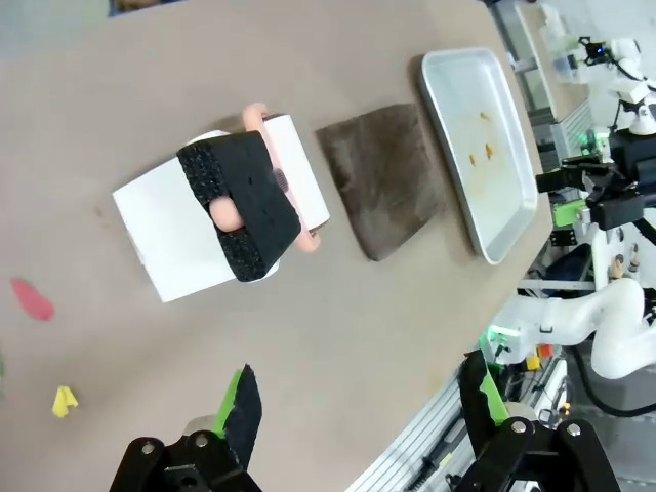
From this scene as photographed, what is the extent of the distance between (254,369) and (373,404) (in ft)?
0.597

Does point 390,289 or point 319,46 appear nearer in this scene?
point 319,46

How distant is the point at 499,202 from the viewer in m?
0.645

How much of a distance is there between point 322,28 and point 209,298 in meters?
0.342

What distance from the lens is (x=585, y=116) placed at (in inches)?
73.55

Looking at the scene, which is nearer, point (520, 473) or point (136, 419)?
point (520, 473)

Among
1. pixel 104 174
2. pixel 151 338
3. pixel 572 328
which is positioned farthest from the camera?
pixel 572 328

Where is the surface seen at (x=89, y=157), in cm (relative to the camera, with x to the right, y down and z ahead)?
(-19.6, -7.7, 25.5)

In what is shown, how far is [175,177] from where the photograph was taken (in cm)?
25.7

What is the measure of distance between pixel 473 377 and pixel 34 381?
12.33 inches

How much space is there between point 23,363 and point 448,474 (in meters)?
0.863

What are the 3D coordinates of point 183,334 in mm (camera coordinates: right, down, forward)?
(-127, 73, 307)

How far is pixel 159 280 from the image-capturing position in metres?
0.286

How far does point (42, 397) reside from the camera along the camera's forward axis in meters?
0.224

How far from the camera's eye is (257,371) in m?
0.351

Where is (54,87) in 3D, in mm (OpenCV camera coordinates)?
(-230, -138, 230)

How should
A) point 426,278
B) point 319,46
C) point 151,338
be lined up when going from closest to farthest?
point 151,338
point 319,46
point 426,278

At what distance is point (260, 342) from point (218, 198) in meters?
0.205

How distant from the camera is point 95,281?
10.25 inches

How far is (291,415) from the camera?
374 millimetres

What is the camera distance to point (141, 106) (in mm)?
281

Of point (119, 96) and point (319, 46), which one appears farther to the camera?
point (319, 46)

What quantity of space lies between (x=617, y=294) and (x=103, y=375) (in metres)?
0.965
